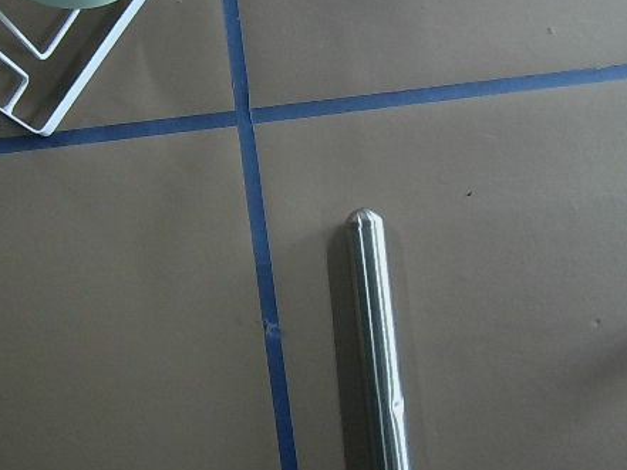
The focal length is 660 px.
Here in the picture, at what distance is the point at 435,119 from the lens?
420 millimetres

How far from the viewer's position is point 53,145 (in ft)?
1.31

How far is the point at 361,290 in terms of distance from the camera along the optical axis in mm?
400

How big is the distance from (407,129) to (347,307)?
0.388ft

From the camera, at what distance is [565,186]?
426 mm

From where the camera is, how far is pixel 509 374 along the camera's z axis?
16.57 inches

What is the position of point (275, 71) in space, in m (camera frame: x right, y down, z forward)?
(-0.024, -0.103, 0.412)

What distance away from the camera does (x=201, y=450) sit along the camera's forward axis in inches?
15.91

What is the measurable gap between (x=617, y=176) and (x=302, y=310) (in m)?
0.22

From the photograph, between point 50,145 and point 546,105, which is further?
point 546,105

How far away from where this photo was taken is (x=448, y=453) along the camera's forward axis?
417mm

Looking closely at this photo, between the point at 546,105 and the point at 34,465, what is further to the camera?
the point at 546,105

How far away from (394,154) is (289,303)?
0.12 metres

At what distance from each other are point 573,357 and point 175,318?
249 mm

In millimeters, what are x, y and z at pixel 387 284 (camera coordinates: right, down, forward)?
(44, 30, 401)

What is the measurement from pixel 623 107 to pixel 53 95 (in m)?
0.36

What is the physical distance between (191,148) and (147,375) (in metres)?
0.14

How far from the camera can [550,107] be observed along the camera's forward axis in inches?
16.78

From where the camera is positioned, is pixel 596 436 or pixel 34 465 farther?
pixel 596 436

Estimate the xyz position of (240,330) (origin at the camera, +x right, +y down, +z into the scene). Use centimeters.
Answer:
(-4.4, 5.8, 40.7)

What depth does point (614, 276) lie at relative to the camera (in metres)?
0.43
